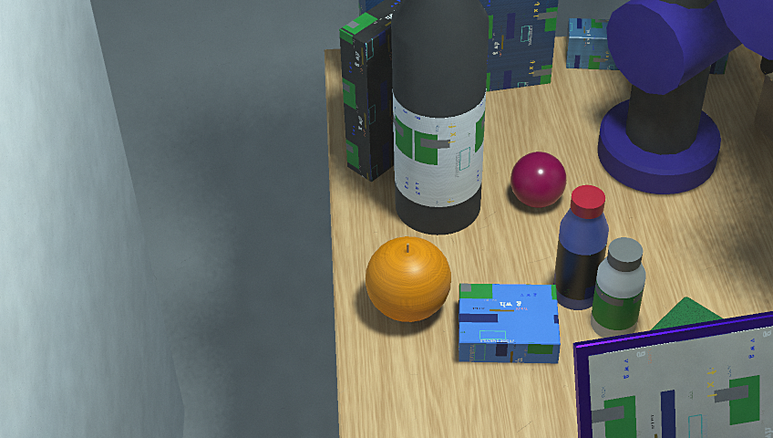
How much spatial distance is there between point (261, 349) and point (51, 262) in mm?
916

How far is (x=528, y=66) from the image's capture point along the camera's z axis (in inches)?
54.83

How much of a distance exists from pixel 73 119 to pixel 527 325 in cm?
52.1

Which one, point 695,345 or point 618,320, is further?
point 618,320

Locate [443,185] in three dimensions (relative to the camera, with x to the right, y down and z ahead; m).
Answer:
(0.055, -0.032, 1.205)

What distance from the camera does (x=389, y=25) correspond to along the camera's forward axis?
1.200 m

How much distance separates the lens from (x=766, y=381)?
0.944 meters

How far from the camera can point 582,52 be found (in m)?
1.417

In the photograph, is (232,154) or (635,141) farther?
(232,154)

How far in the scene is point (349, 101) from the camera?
1.254 metres

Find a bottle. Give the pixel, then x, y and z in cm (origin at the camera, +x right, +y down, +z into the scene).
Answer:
(619,289), at (20.6, 6.3, 110.5)

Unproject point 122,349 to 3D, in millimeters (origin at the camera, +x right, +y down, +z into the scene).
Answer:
(-315, 156, 1490)

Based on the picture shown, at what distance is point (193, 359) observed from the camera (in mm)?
2047

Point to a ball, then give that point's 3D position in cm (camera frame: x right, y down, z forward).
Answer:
(538, 179), at (15.1, -3.9, 123.9)

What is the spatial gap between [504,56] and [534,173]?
0.193 m

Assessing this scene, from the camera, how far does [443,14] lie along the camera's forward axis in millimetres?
1079

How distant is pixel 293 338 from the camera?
2.073 metres

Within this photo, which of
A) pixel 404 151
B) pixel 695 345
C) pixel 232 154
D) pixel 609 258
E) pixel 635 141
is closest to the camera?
pixel 695 345

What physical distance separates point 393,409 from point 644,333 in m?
0.275
